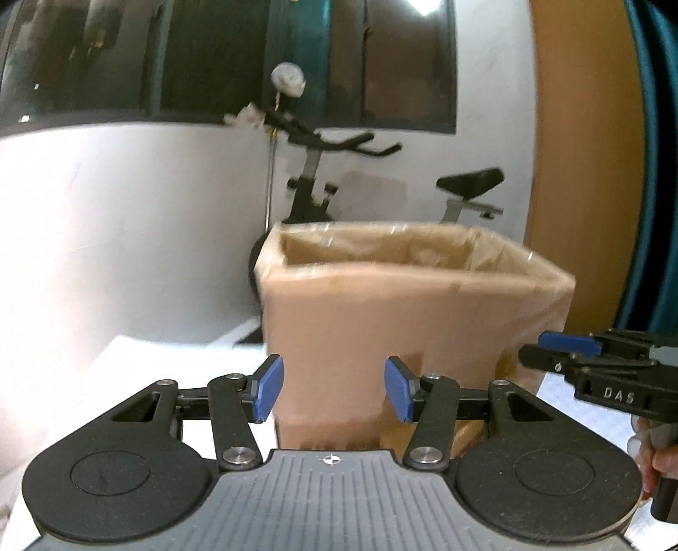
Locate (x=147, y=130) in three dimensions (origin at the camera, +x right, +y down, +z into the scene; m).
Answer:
(-0.709, -0.561, 0.917)

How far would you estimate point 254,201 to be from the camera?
1571 mm

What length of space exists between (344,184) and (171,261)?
899 mm

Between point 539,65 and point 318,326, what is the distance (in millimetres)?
822

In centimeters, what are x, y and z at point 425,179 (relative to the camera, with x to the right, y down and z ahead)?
(39.4, -44.9, 130.3)

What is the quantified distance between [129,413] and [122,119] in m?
1.34

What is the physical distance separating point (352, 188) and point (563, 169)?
3.495ft

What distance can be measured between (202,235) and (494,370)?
1287mm

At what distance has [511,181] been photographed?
3.663 ft

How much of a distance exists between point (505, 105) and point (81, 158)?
1624mm

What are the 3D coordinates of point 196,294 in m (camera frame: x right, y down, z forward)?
(-0.618, 0.063, 1.279)

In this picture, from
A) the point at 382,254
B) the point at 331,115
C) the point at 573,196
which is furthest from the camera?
the point at 331,115

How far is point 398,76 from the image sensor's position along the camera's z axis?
1.35 meters

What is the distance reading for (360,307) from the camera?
0.717 ft

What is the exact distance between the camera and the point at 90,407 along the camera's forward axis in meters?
0.32

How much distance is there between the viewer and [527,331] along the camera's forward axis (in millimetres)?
244

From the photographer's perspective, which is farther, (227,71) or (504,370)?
(227,71)

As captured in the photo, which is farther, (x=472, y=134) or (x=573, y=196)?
(x=472, y=134)

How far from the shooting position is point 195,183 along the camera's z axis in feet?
3.90

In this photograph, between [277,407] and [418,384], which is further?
[277,407]

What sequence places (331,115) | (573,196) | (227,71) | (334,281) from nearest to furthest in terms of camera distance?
1. (334,281)
2. (573,196)
3. (227,71)
4. (331,115)

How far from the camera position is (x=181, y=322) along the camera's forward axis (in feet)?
3.99

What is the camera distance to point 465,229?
0.42 m
